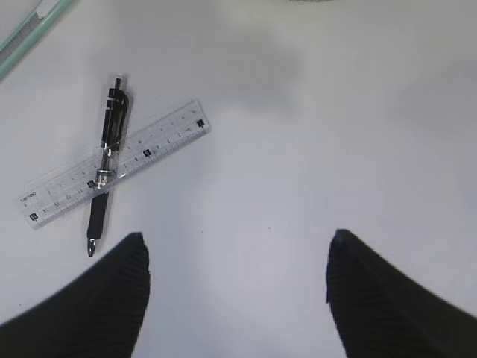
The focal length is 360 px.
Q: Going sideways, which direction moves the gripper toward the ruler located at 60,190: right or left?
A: Left.
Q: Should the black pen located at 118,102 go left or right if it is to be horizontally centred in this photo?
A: Right.
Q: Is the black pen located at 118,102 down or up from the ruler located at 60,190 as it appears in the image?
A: Up.
